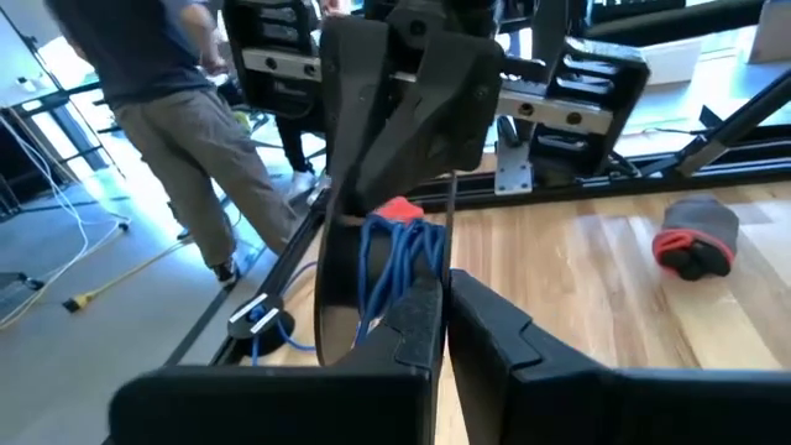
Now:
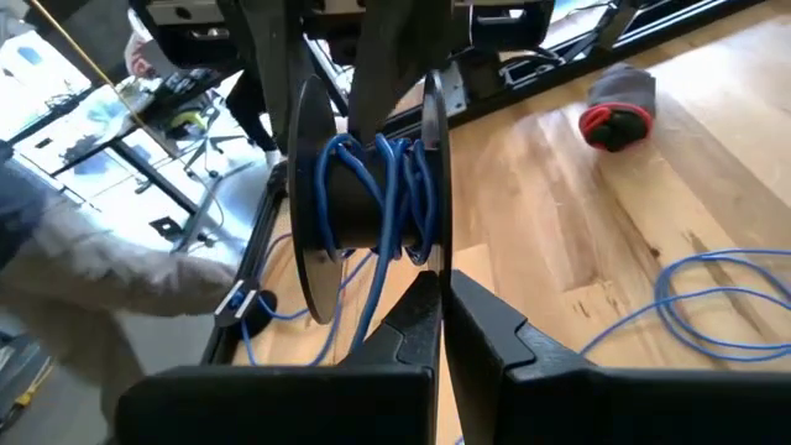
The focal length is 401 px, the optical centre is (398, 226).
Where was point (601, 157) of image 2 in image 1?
[666, 280]
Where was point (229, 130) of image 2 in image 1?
[270, 139]
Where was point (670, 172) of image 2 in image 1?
[742, 317]
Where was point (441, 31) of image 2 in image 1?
moved
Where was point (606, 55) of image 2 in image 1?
[684, 180]
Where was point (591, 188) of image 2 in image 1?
[652, 309]
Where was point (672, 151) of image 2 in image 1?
[747, 296]
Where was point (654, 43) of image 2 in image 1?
[736, 183]
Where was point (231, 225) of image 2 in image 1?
[244, 228]
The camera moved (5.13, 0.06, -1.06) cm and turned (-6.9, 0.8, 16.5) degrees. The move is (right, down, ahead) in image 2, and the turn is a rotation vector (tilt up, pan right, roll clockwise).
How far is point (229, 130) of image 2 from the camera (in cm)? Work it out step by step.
Same point in image 1: (270, 139)
Lens distortion: small
Corrected for the turn = (270, 139) rotated by (6.9, -0.8, -16.5) degrees = (233, 130)
Shift in x = 233 - 229 = 4 px, too small to triangulate
Depth by eye ≈ 350.3 cm
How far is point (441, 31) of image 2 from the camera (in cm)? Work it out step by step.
Same point in image 1: it moved, so can't triangulate
Depth by eye ≈ 17.3 cm
